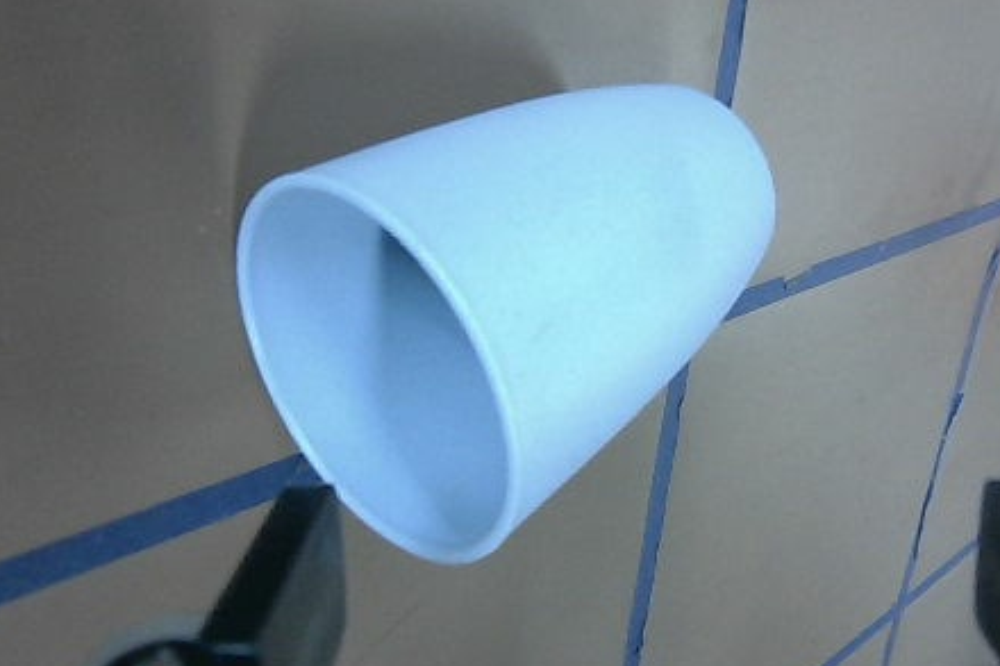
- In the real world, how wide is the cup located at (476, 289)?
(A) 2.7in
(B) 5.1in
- A
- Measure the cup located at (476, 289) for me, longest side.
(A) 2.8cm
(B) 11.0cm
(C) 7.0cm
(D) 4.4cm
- B
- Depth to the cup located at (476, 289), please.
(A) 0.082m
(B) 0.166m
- B
